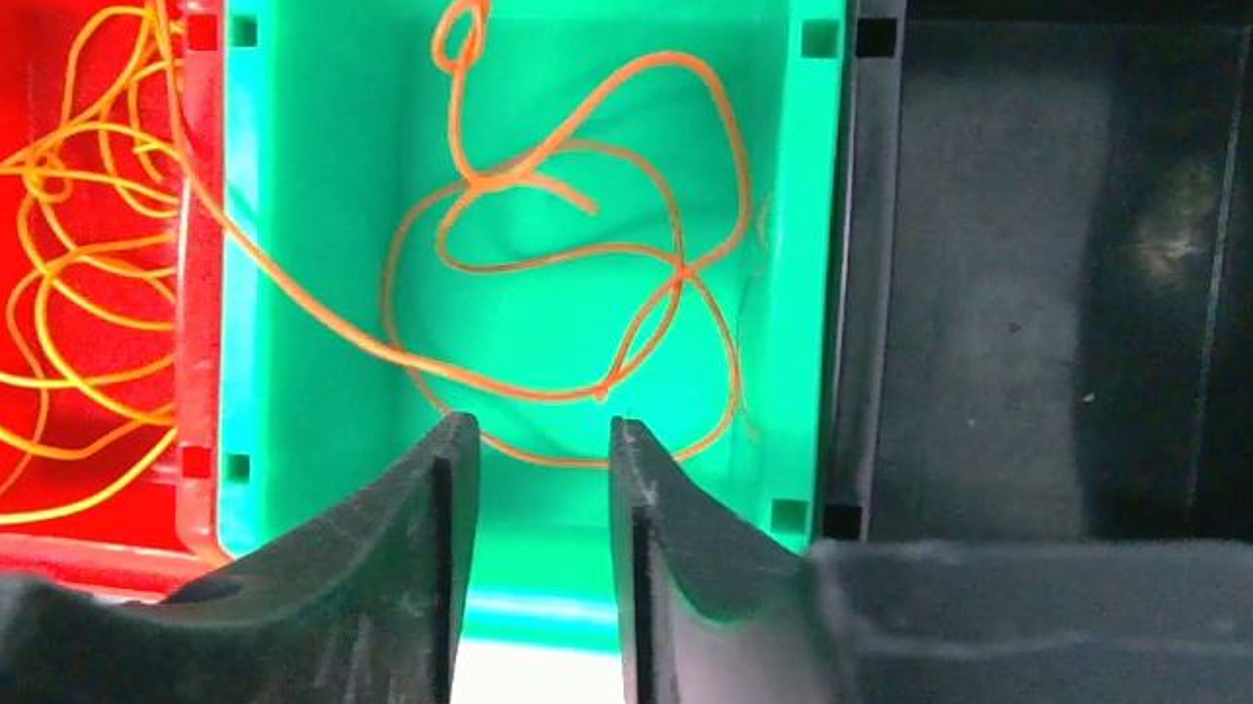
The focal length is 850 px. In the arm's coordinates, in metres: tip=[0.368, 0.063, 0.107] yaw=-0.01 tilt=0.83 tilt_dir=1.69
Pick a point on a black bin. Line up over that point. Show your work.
Black bin: at (1115, 340)
Going straight down, the gripper lands at: (605, 381)
Gap right in the picture ≈ 0.135 m
Gap up in the picture ≈ 0.012 m
Picture right, in the arm's axes = (cos(yaw), sin(yaw)) = (cos(-0.01), sin(-0.01)) = (1.000, -0.010)
Picture up, in the arm's axes = (-sin(yaw), cos(yaw)) = (0.010, 1.000)
Move = gap right × picture right + gap up × picture up = 0.135 × (1.000, -0.010) + 0.012 × (0.010, 1.000) = (0.135, 0.011) m
Goal = tip + move = (0.368, 0.063) + (0.135, 0.011) = (0.503, 0.074) m
Distance to move = √(0.135² + 0.011²) = 0.135 m
Lined up to begin with (within 0.02 m)? 0.135 ≥ 0.02, so no
